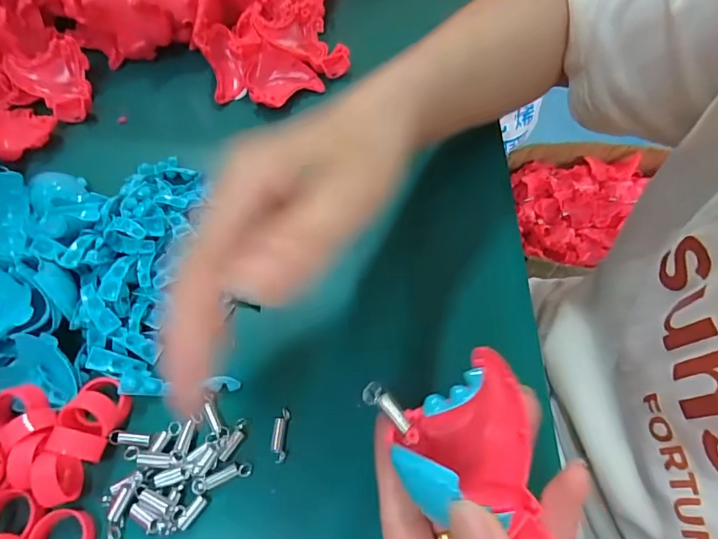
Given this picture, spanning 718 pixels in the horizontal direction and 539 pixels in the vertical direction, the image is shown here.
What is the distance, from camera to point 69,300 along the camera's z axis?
236 millimetres

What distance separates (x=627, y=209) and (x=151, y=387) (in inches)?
37.49

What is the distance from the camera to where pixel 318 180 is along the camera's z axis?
160 millimetres

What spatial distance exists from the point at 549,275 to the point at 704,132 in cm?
63.4

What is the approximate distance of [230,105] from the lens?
0.354 m

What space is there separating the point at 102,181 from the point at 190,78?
0.405ft

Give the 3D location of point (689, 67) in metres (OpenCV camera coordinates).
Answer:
(0.161, -0.099, 0.226)

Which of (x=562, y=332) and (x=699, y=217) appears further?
(x=562, y=332)

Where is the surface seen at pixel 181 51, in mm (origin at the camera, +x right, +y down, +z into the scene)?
(-159, -194, 386)

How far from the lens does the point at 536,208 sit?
0.926m

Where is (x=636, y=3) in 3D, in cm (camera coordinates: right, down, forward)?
(14.4, -13.9, 24.0)

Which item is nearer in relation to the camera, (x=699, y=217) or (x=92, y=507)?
(x=92, y=507)

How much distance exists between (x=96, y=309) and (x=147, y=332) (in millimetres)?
30

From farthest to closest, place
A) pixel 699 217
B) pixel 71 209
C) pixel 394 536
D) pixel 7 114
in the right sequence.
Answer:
pixel 7 114
pixel 71 209
pixel 699 217
pixel 394 536

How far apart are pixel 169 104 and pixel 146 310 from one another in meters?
0.194

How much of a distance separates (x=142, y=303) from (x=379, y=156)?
0.161 metres

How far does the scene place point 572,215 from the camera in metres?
0.920

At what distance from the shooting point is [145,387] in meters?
0.232

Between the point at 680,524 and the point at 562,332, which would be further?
the point at 562,332

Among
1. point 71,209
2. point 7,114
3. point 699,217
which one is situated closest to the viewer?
point 699,217

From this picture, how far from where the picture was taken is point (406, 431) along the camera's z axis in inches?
6.82

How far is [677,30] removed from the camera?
0.225 m

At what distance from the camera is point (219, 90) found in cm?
34.8
